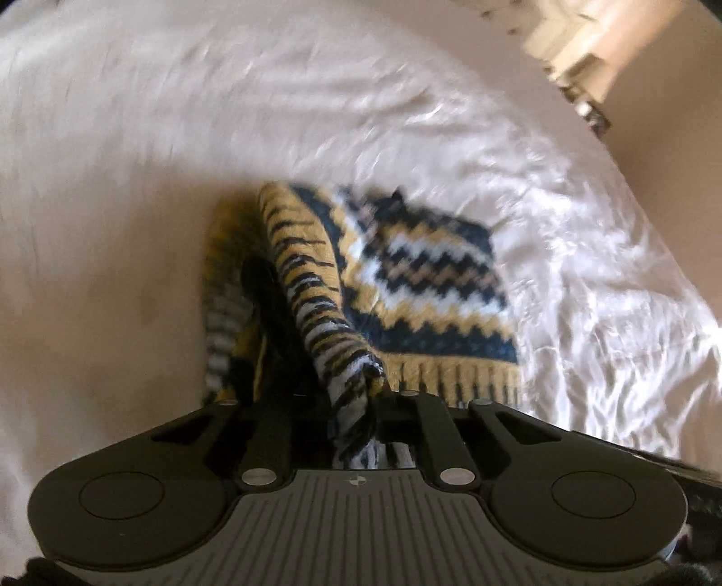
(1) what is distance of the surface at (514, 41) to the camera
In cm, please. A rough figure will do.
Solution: Around 103 centimeters.
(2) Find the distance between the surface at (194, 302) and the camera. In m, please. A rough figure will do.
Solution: Looks like 0.19 meters.
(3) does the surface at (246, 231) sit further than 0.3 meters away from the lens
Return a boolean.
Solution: false
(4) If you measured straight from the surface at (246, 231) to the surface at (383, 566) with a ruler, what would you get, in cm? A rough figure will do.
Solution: ~21 centimeters
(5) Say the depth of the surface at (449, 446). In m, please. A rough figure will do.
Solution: I'd say 0.07 meters.
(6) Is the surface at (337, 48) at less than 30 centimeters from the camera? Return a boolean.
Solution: false
